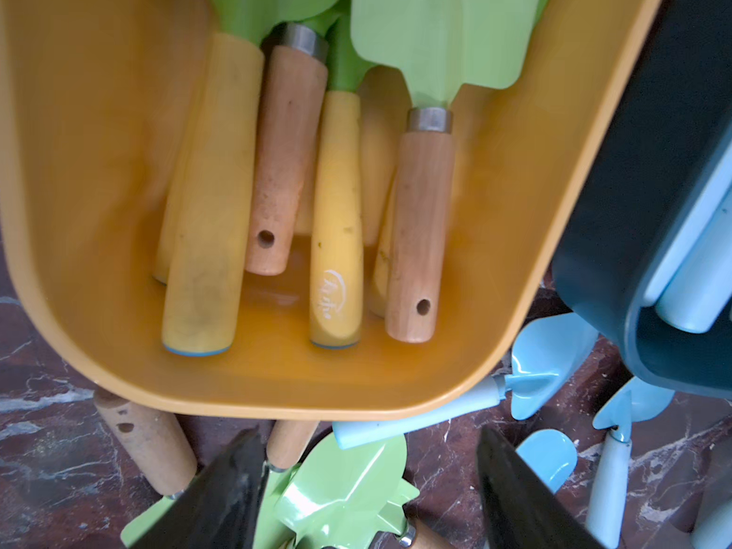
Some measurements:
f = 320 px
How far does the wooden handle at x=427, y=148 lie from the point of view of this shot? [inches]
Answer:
It's roughly 4.8 in from the lens.
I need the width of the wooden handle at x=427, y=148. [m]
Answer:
Probably around 0.022 m.
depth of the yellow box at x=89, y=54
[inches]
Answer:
That's 3.5 in.
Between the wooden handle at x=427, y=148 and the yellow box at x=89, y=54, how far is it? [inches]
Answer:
4.2 in
